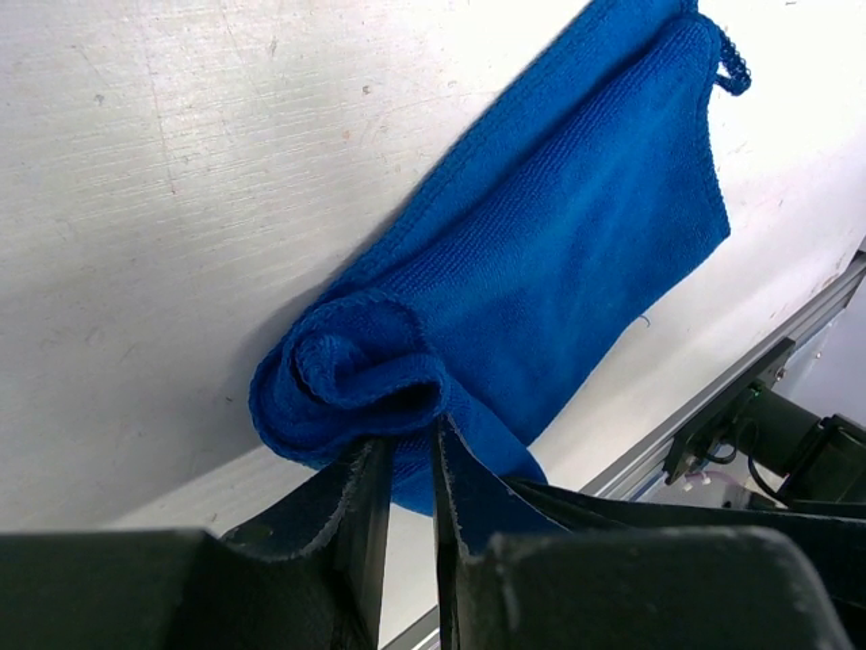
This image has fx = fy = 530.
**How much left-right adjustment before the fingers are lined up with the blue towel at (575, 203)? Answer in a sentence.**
To be in line with the blue towel at (575, 203), the fingertips should slide 5 centimetres to the right.

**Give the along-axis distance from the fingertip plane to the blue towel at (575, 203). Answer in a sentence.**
The fingertips would draw even with the blue towel at (575, 203) after a forward move of 6 centimetres.

